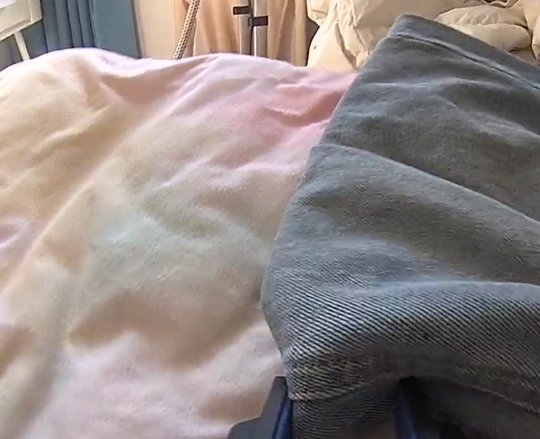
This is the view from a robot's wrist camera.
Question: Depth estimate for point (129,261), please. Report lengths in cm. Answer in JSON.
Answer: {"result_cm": 16.4}

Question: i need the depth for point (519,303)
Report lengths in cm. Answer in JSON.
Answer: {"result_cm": 8.2}

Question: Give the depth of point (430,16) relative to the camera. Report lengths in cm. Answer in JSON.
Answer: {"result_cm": 67.4}

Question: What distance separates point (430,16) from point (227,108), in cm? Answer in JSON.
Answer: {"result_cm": 63.9}

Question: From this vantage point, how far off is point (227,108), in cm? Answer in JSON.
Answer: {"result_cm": 22.9}

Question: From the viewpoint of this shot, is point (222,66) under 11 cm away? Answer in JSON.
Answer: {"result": false}

